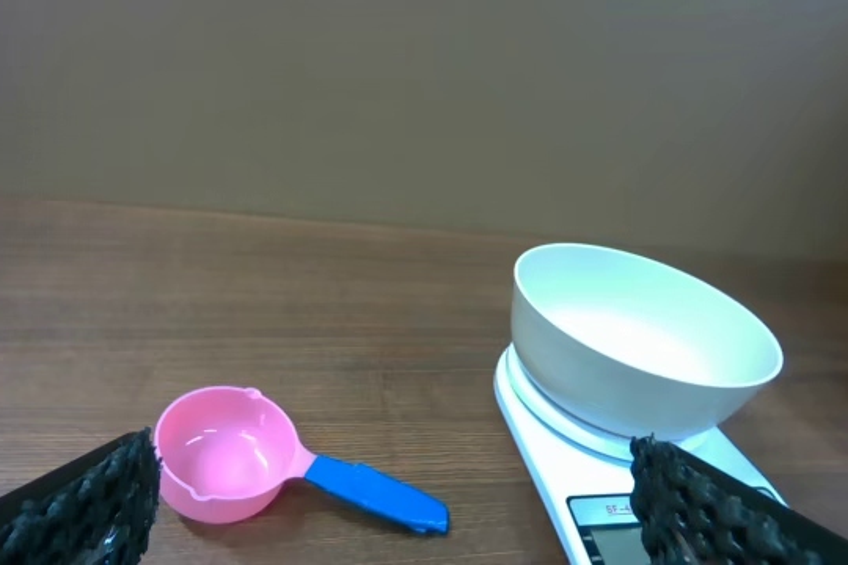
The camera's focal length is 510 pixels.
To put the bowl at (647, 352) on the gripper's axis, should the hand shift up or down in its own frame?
Down
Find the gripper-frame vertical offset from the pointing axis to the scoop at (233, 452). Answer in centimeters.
Down by 14 centimeters
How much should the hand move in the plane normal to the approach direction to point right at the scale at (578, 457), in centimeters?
Right by 11 centimeters, down by 16 centimeters
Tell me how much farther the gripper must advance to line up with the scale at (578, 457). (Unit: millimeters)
161 millimeters
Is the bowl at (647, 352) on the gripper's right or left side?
Right
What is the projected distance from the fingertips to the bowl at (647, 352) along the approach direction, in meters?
0.25 meters
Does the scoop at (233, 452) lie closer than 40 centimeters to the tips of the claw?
Yep
